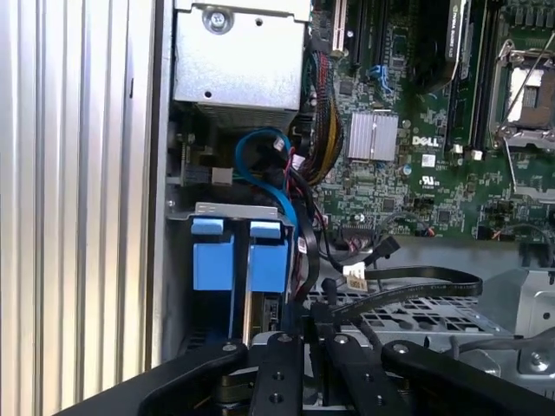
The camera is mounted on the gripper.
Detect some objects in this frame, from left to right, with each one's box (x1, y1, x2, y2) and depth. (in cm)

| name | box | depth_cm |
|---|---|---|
| corrugated metal panel | [0, 0, 154, 416] | 31.8 |
| silver metal power supply | [174, 0, 310, 130] | 16.8 |
| blue cable | [235, 128, 298, 239] | 23.4 |
| black flat cable | [293, 200, 320, 303] | 22.8 |
| multicolored wire bundle | [301, 51, 344, 185] | 24.5 |
| green motherboard | [317, 0, 555, 239] | 33.5 |
| blue cable | [369, 65, 393, 94] | 30.2 |

